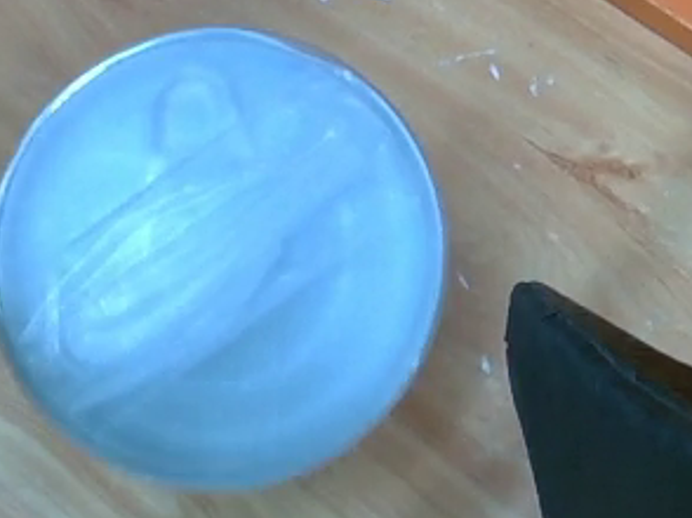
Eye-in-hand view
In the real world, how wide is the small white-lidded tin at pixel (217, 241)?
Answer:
7.4 cm wide.
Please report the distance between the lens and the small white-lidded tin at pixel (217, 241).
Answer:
Depth: 14.7 cm.
